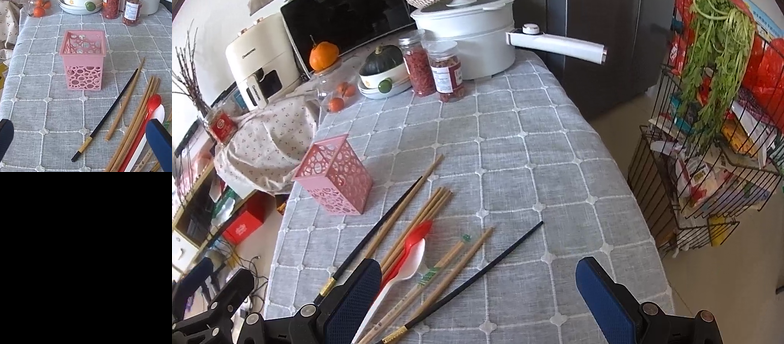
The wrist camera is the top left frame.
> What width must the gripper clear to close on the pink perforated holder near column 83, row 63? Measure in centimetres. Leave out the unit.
6.8
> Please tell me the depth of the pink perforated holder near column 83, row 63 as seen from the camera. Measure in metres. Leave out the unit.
0.266
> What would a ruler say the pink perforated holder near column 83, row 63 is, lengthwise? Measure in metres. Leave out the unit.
0.120
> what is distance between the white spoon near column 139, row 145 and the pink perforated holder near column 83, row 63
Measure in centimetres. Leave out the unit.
16.8
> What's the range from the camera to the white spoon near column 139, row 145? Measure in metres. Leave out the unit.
0.228
